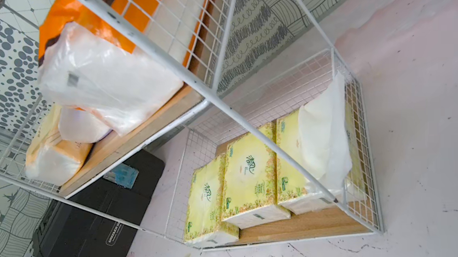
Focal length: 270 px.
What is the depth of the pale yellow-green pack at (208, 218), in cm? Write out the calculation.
Real span ≈ 12.5 cm
Edge pixels: (199, 168), (213, 246)
Apparent span = sqrt((213 - 199)^2 + (246 - 168)^2) = 79 px
Distance from the camera = focal length * real span / apparent span = 270 * 12.5 / 79 = 42.7 cm
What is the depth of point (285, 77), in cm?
52.4
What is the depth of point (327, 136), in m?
0.303
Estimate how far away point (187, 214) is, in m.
0.458
